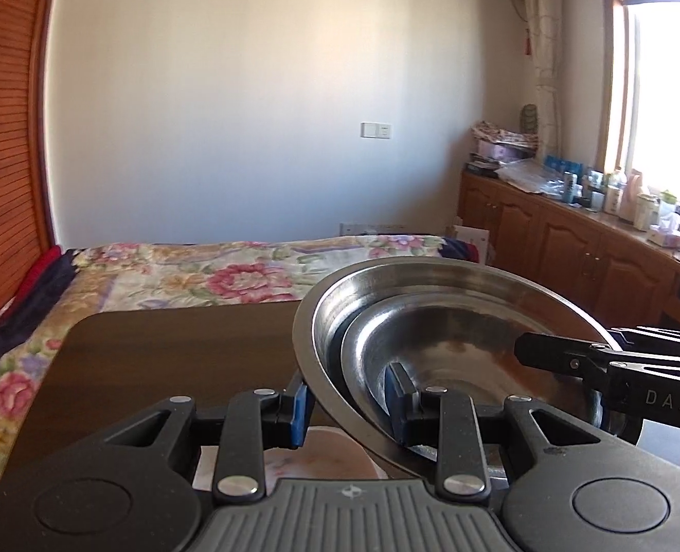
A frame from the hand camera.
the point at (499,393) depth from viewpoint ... 7 in
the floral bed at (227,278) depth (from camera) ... 46 in
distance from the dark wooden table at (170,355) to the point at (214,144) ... 71 in
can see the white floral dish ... yes
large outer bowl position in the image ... (458,283)
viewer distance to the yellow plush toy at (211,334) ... not visible
